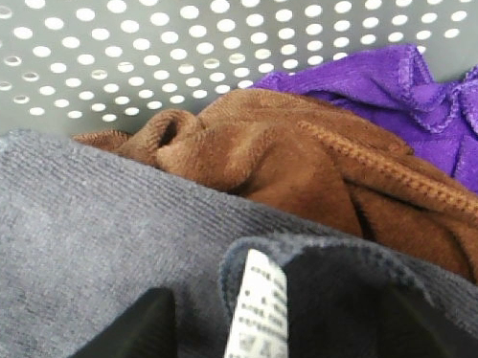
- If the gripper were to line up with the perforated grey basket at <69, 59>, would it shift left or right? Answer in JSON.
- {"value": "left"}
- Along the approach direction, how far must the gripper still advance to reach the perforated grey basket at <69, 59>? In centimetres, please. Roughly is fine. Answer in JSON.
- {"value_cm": 6}
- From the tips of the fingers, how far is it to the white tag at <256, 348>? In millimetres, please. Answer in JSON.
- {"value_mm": 23}
